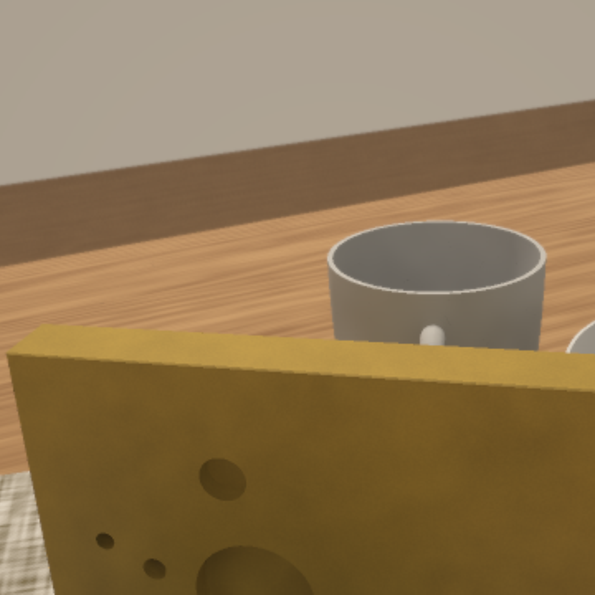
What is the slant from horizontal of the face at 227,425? ~90 degrees
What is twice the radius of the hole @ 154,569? ~0.8 centimetres
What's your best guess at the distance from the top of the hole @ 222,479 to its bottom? ~0.7 centimetres
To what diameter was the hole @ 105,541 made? ~0.6 centimetres
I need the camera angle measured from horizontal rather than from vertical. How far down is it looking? ~22 degrees
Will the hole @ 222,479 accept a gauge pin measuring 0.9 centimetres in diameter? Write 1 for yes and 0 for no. 1
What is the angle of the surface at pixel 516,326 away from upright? ~2 degrees
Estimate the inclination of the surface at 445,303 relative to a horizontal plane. ~90 degrees
